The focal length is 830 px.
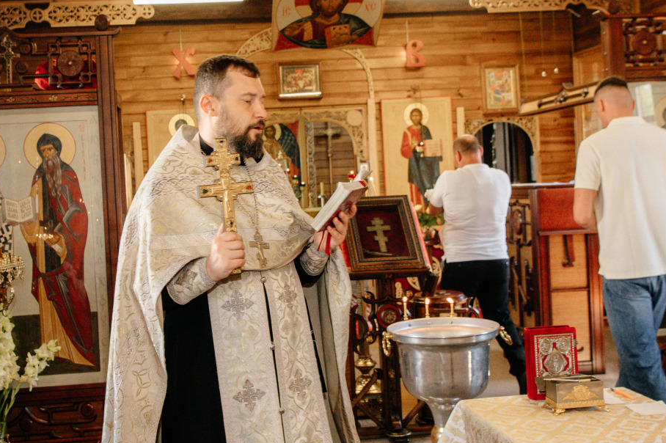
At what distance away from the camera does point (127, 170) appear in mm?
10622

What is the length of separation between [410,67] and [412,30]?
53cm

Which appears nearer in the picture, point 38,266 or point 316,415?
point 316,415

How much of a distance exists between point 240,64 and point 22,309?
3.34 m

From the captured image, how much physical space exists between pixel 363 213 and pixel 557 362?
2.19 m

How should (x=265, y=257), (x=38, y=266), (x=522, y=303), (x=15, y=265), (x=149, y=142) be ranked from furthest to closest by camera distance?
(x=149, y=142) > (x=522, y=303) > (x=38, y=266) > (x=15, y=265) > (x=265, y=257)

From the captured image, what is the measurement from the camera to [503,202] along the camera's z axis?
5.42 m

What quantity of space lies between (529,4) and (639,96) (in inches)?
129

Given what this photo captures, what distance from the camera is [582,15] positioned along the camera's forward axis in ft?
35.2

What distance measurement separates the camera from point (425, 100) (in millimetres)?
10967

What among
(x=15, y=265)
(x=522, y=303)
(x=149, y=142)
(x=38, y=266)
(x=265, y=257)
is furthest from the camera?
(x=149, y=142)

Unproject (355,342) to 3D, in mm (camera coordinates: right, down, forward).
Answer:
(132, 716, 4924)

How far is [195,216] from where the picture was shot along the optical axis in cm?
237

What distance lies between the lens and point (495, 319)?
5546 mm

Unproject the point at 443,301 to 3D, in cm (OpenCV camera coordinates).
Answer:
(62, 45, 465)

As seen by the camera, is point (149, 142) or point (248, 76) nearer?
point (248, 76)

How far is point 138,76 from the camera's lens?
35.5 feet

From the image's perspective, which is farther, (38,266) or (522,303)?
(522,303)

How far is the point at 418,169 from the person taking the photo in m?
10.9

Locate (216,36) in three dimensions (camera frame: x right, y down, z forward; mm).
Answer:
(-1540, -2439, 10896)

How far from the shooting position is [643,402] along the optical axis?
8.51 ft

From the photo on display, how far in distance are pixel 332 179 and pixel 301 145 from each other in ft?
2.05

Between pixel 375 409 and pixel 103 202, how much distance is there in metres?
2.10
